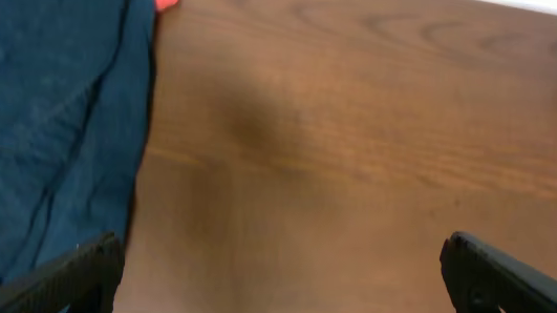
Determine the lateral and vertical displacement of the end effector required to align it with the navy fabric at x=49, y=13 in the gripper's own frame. It's 244 millimeters to the left and 28 millimeters up in the gripper's frame.
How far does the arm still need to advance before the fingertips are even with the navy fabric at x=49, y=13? 296 millimeters from the fingertips.
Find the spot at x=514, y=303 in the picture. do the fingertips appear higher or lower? In the picture, the fingertips appear higher than the spot at x=514, y=303.
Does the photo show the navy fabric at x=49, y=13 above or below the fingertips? The navy fabric at x=49, y=13 appears above the fingertips in the photo.
